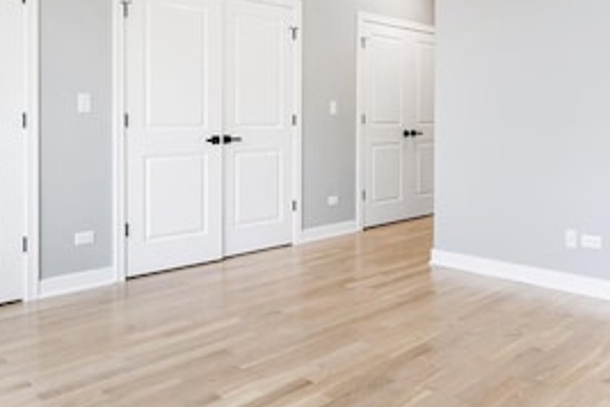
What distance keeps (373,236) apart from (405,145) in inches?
47.8

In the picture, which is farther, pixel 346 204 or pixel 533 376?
pixel 346 204

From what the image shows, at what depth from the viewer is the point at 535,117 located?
385 centimetres

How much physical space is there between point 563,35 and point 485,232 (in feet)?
4.91

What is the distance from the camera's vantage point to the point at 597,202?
11.9 ft

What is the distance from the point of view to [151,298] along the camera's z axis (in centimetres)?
393

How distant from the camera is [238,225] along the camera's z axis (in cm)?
499

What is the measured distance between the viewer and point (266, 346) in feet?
10.0

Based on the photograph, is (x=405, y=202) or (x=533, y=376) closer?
(x=533, y=376)

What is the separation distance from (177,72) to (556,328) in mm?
3131

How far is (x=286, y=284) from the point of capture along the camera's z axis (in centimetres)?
412

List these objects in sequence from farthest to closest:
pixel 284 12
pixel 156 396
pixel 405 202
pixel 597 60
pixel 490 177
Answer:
pixel 405 202 > pixel 284 12 > pixel 490 177 > pixel 597 60 > pixel 156 396

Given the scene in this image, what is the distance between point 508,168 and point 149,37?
9.08ft

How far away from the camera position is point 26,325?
138 inches

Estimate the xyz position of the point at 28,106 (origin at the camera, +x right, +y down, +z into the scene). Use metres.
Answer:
(-1.72, -0.64, 3.78)

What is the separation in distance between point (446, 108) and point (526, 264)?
127 centimetres

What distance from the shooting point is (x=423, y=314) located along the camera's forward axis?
345 cm

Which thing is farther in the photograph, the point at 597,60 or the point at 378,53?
the point at 378,53

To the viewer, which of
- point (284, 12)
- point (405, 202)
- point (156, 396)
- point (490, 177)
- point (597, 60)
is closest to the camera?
point (156, 396)

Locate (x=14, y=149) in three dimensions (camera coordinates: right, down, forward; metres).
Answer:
(-1.77, -0.37, 3.77)

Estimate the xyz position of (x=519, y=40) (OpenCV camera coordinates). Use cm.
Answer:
(152, -116, 387)

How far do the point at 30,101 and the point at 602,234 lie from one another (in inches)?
146

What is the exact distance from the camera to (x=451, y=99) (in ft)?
14.2
